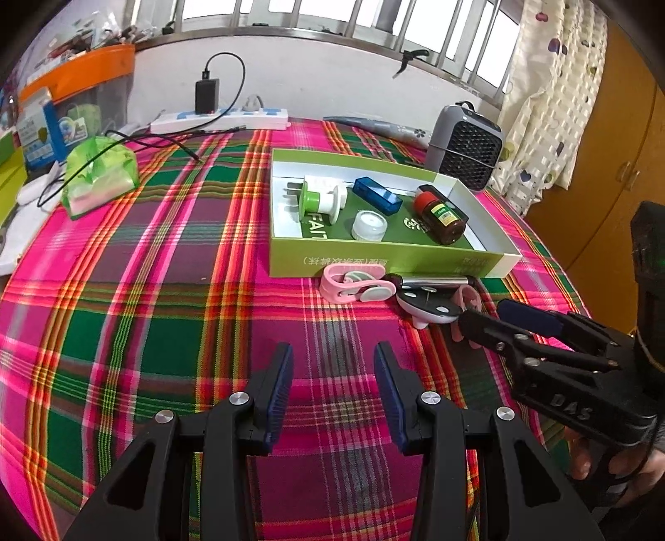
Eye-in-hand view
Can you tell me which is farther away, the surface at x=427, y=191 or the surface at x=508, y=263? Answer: The surface at x=427, y=191 is further away.
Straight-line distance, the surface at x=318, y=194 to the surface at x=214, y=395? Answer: ~0.164m
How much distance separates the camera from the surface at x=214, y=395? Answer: It's 0.113m away.
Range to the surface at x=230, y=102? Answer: About 0.466m from the camera.
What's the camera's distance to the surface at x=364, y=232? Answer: 0.201m, roughly.
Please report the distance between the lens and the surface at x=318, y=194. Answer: The camera is 0.199m from the surface at x=318, y=194.
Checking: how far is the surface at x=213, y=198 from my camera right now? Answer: Roughly 0.215m from the viewpoint.
